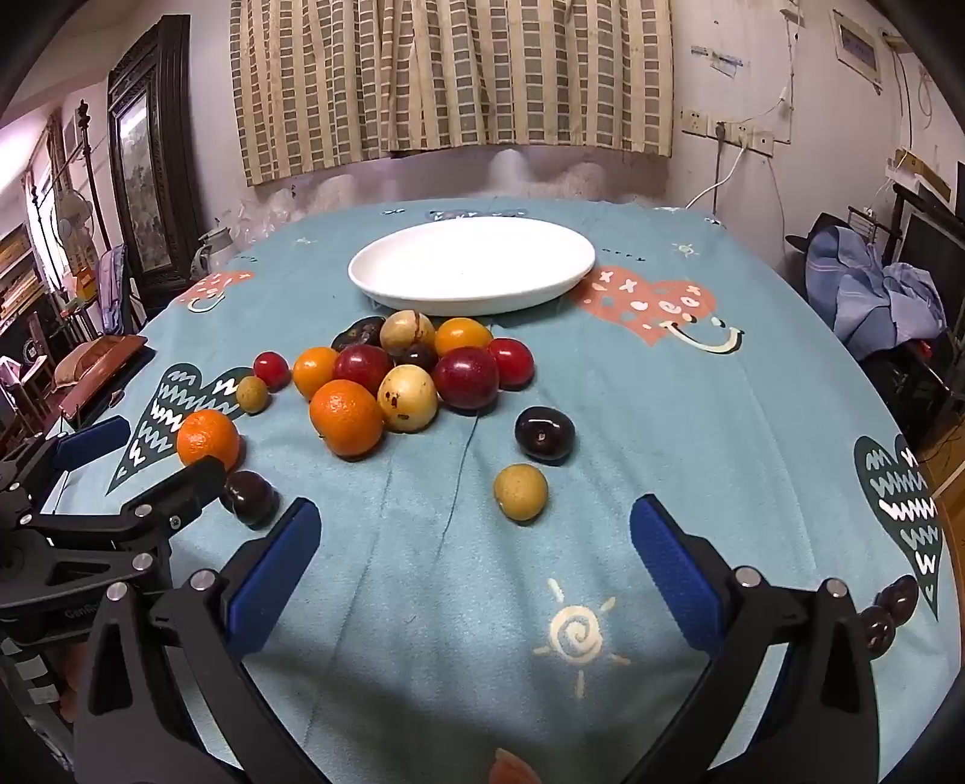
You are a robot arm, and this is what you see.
If the small yellow-green fruit at (520, 488) were moved slightly leftward in the frame, would it get farther from the small yellow fruit at (253, 390) in the image? Answer: No
If the small yellow fruit at (253, 390) is tapped gently on its left side as the camera sees it, so it shifts a bit, are the small yellow-green fruit at (520, 488) and the small yellow fruit at (253, 390) closer together or further apart afterwards? Answer: Closer together
